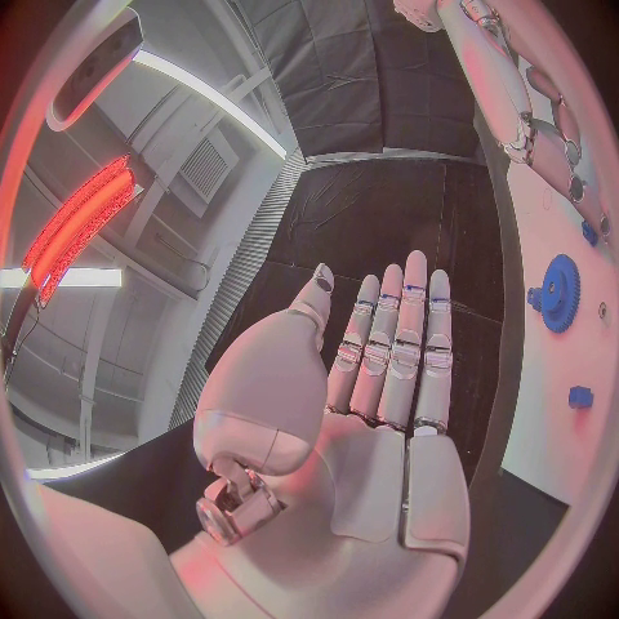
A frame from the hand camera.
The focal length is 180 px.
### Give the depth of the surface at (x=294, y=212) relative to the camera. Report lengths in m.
1.247 m

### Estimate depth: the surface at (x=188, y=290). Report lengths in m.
1.631 m

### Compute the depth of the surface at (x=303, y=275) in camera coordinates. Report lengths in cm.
98.2 cm

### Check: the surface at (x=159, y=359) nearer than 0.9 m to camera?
no

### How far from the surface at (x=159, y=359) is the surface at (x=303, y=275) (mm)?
1774 mm

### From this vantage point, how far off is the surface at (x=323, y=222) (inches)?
41.7 in

